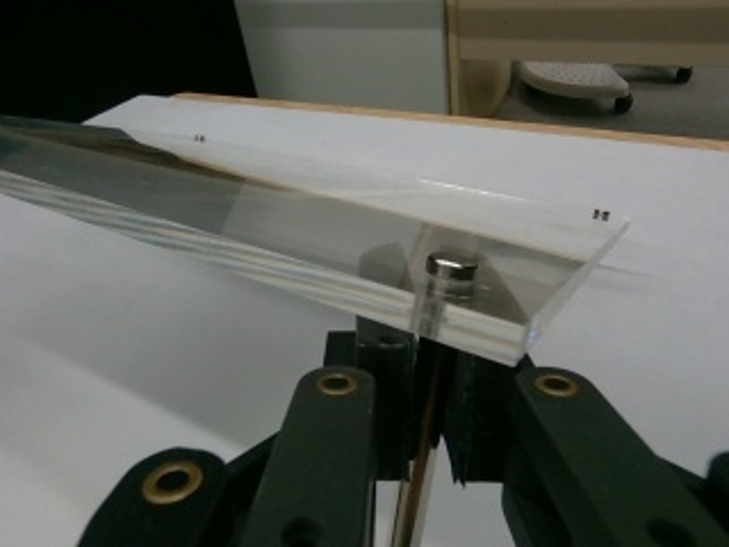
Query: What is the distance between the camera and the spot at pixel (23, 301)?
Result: about 0.337 m
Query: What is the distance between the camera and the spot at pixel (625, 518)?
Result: about 0.046 m
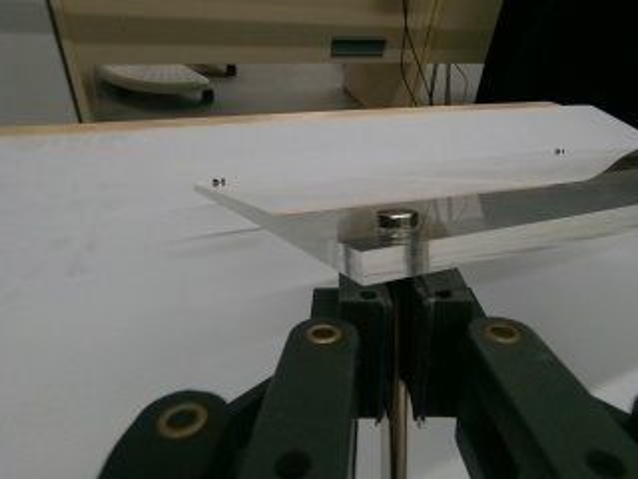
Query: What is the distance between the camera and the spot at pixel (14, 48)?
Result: about 1.094 m
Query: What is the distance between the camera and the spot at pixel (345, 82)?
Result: about 2.070 m
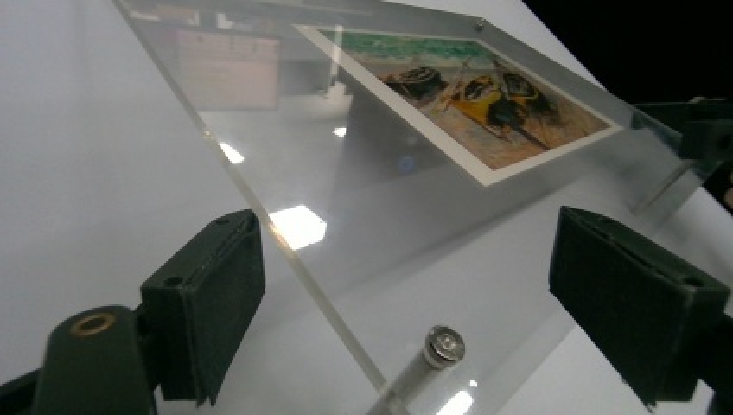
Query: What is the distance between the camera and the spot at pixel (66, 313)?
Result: about 0.106 m
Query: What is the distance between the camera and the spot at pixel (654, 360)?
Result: about 0.069 m
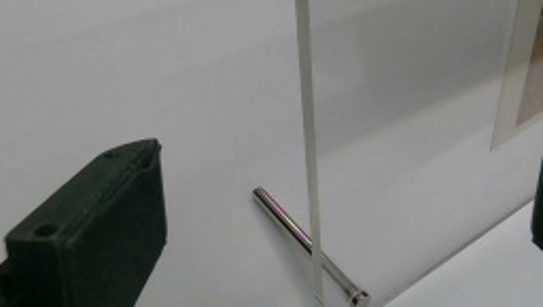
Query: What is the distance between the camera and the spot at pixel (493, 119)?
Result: about 0.157 m
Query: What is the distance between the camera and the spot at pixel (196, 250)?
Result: about 0.188 m
